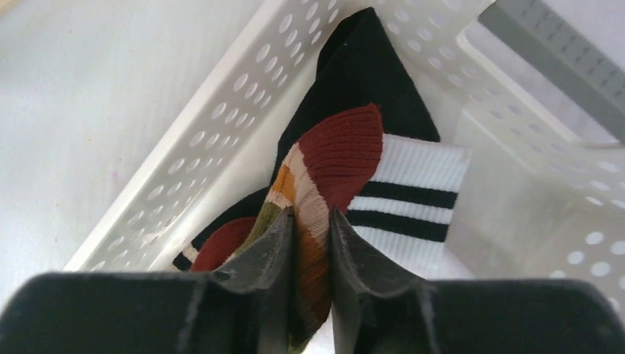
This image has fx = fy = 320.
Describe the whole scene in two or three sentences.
A white plastic basket with perforated sides holds black fabric and a white piece with black stripes. In front of them, a dark gripper reaches in from the bottom of the view and holds a sock with dark red, tan and brown areas. A pale, plain surface is visible outside the basket on the left.
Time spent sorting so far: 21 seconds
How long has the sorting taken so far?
21 seconds
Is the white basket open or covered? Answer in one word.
Open
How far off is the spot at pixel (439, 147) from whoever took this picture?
16.1 cm
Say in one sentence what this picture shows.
A dark gripper is holding a brown, tan and red sock over a white perforated basket with other sock-like fabric items in it.
